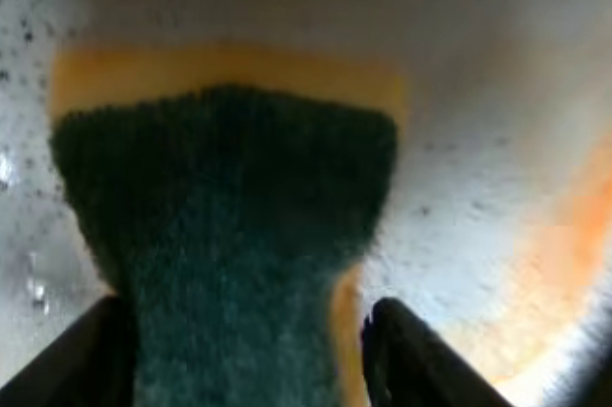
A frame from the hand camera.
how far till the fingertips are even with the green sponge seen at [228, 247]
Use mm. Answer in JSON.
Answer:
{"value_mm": 15}
